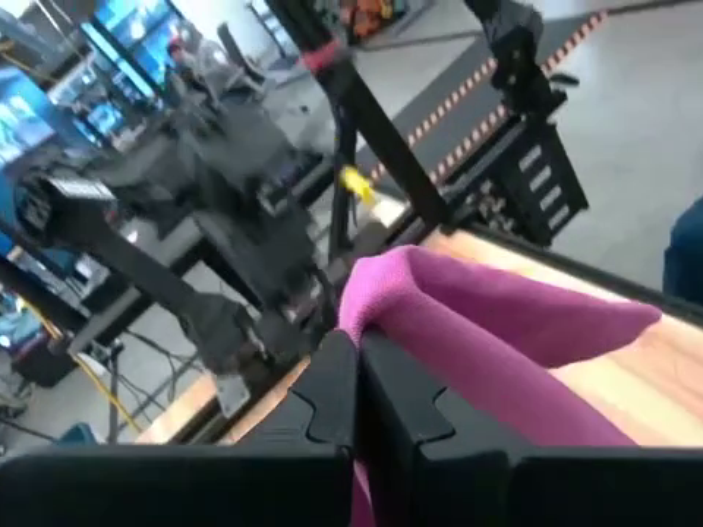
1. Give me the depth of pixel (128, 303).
38.5 inches
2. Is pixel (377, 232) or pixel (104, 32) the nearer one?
pixel (377, 232)
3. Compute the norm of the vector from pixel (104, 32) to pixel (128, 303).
162.5 inches
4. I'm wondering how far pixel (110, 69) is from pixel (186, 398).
170.6 inches
